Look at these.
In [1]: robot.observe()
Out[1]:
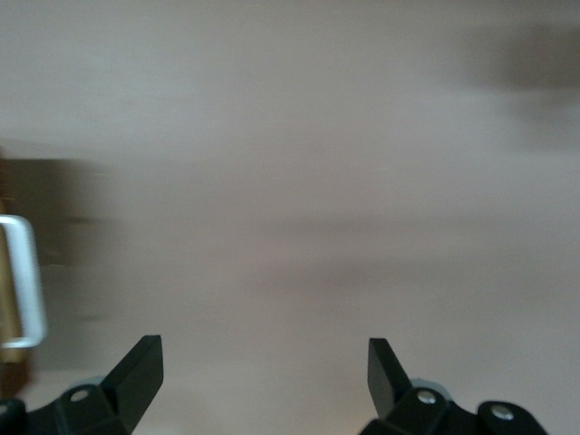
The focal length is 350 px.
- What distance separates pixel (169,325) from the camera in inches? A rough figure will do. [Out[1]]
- It's 24 in away.
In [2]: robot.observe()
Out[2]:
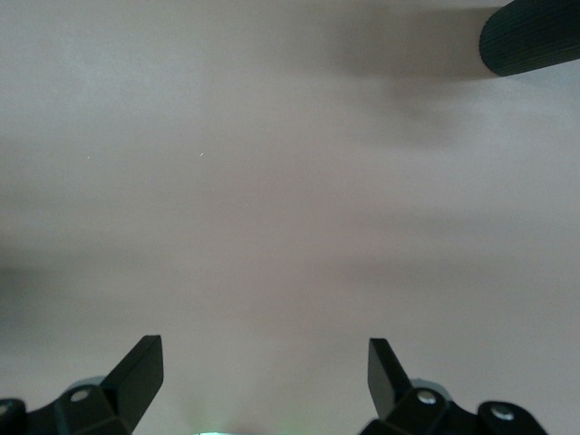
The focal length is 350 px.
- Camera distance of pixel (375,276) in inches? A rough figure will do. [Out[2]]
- Its depth is about 24 in.
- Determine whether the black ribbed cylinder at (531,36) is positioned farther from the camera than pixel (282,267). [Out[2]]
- no
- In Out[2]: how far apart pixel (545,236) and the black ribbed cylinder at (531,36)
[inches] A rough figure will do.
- About 14 in, straight-line.
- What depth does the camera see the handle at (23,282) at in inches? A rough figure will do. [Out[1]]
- Roughly 17 in from the viewpoint.
